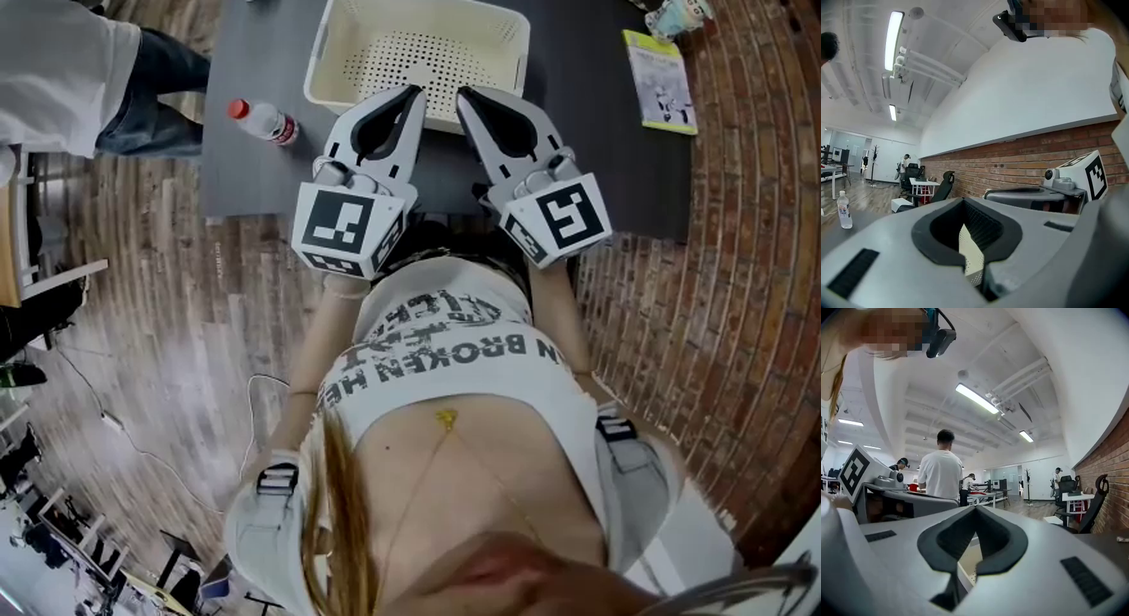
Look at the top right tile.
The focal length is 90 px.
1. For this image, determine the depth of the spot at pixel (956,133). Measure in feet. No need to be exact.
Approx. 5 ft.
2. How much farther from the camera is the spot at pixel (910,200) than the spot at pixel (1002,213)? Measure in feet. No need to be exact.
Approx. 7 ft.
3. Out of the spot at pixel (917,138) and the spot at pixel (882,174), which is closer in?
The spot at pixel (882,174).
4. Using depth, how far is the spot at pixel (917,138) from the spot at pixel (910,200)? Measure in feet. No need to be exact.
Approx. 11 ft.
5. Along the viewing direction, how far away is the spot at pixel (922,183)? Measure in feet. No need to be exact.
Approx. 6 ft.
